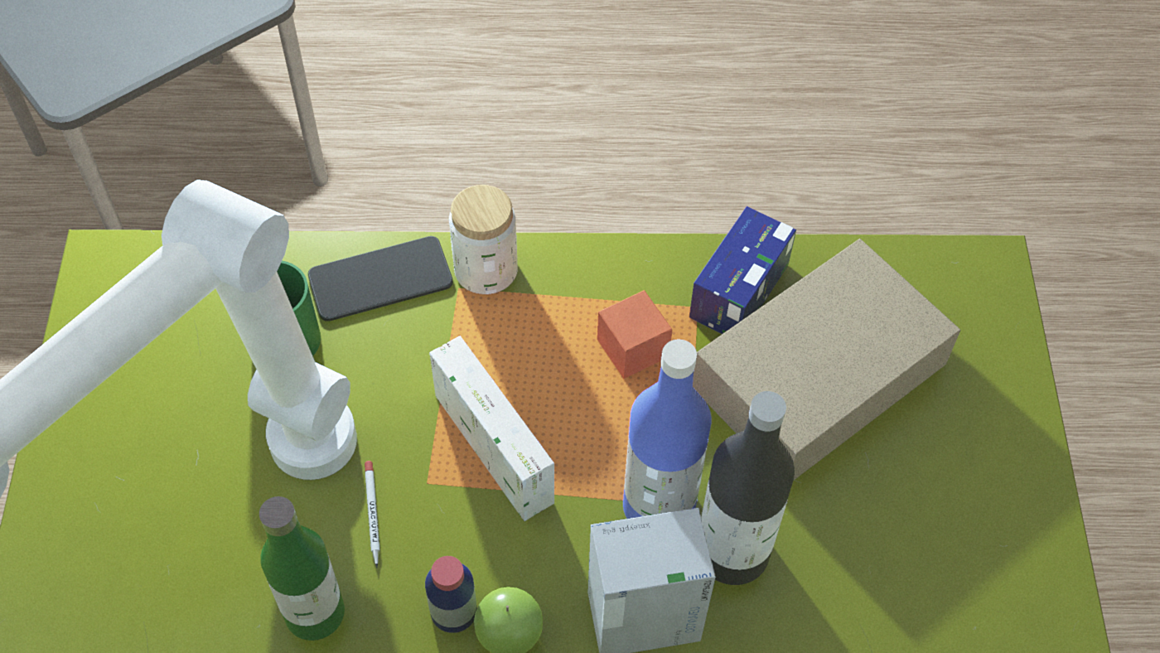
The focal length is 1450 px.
Q: I'd like to know which is nearer the camera: the box at [650, 581] or the spot at [273, 195].
A: The box at [650, 581].
Q: how far away is the cube at [633, 333] from the camera in this shot
Roughly is fine.
A: Roughly 1.6 m.
Q: Which is nearer to us in this shot, the bottle at [667, 439] or the spot at [673, 90]?
A: The bottle at [667, 439].
